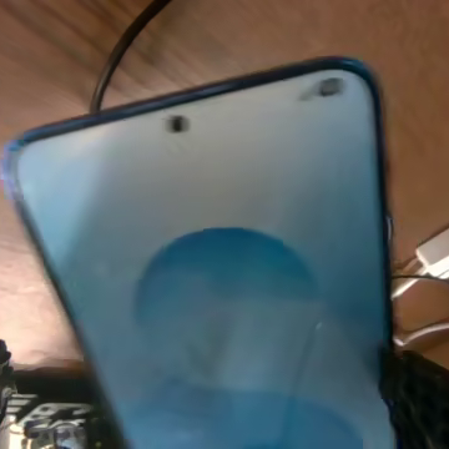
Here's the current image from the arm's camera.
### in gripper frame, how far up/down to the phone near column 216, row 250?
2.7 cm up.

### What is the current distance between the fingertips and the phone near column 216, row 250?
2.9 cm.

